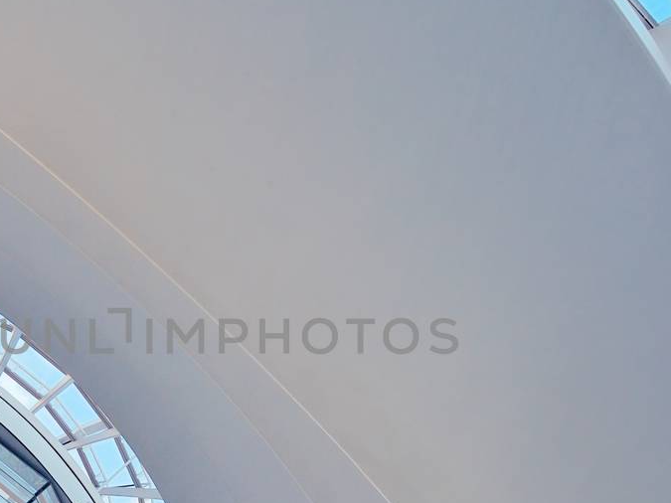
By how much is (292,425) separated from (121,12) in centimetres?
791

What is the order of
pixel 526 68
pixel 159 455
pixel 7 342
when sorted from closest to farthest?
pixel 526 68 < pixel 159 455 < pixel 7 342

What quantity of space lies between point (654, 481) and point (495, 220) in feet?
9.01

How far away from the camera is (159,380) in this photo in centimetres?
1730

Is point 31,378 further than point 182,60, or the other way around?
point 31,378

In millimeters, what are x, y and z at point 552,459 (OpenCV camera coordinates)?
(1845, 1793, 9342)

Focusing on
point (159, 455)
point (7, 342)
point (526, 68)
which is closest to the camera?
point (526, 68)

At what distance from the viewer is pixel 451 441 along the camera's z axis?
9.29m

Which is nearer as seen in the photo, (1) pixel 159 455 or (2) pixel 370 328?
(2) pixel 370 328

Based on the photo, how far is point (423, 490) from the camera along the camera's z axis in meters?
9.39

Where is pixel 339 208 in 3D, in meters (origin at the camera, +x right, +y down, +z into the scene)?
(0.02, -0.34, 8.71)

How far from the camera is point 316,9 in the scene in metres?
8.04

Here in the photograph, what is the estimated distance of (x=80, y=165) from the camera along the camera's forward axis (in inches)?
343

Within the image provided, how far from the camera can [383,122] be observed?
8.39 m

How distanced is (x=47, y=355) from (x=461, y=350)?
35.7 ft

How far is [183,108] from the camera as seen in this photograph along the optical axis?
8.45 meters

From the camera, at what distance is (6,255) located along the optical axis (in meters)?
16.9

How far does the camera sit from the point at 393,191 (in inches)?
339

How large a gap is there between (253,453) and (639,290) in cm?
969

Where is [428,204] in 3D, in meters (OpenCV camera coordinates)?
(0.72, -0.36, 8.62)

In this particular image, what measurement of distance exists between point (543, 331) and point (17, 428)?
1315cm

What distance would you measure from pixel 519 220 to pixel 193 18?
2.94 m

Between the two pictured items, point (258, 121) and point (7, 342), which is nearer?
point (258, 121)
